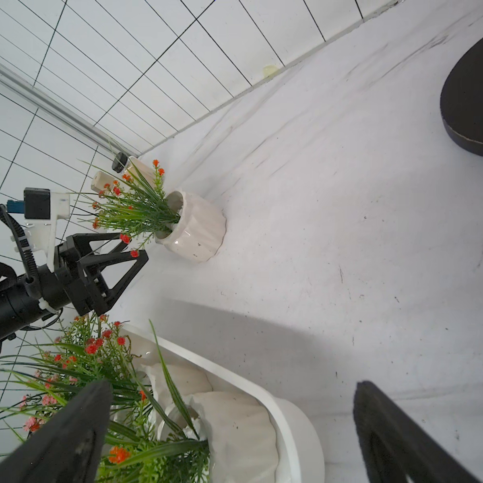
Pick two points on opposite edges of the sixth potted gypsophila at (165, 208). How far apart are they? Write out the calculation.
Physical span ≈ 17.9 cm
Edge pixels: (100, 189), (225, 226)
Span in the image = √((225 - 100)² + (226 - 189)²) = 130 px
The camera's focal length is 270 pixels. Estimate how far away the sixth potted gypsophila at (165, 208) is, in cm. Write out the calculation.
Distance = focal length × physical span / span in the image = 270 × 17.9 / 130 = 37.2 cm
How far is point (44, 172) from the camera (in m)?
0.757
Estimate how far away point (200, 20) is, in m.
0.452
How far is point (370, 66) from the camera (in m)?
0.338
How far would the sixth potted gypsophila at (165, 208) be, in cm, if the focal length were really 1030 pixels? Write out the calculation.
Distance = focal length × physical span / span in the image = 1030 × 17.9 / 130 = 141.8 cm
